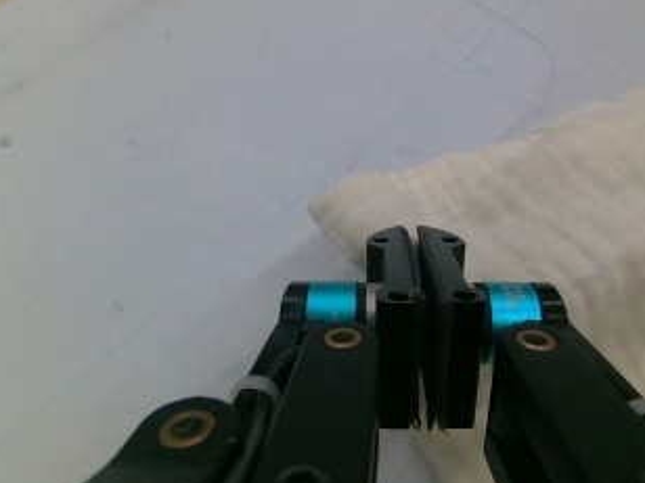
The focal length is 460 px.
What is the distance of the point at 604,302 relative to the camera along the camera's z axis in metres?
0.10

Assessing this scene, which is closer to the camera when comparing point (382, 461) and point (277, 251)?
point (382, 461)

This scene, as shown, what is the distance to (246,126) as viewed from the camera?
7.43 inches

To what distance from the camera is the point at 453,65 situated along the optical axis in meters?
0.19

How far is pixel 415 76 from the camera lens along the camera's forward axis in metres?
0.19

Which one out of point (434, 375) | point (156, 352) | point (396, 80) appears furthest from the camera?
point (396, 80)

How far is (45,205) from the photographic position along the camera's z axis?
0.19 metres

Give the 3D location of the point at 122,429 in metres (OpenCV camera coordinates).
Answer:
(-0.060, 0.057, 0.142)

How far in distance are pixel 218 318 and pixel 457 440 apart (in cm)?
8.3

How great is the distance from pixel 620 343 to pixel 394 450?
0.07 meters

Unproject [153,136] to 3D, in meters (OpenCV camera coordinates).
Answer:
(-0.069, -0.043, 0.194)

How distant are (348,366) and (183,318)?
0.338 feet

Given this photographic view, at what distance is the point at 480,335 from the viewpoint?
0.250 ft

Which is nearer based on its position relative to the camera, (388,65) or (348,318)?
(348,318)

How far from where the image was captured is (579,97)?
168mm

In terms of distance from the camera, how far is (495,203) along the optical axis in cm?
13.3

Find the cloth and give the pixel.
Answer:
(633,203)

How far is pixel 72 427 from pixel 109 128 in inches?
4.68
